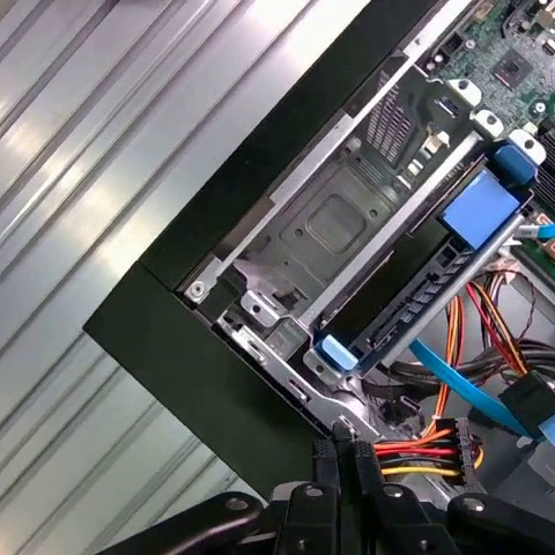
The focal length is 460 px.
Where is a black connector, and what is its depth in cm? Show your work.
Position in the image: (530, 399)
Edges: (517, 418), (552, 389)
Apparent span = sqrt((552 - 517)**2 + (418 - 389)**2) = 45 px
Real span ~ 1.3 cm
Distance from the camera = focal length * real span / apparent span = 460 * 1.3 / 45 = 13.3 cm
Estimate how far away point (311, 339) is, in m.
0.194
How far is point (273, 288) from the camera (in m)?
0.232
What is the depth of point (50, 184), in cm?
35.9
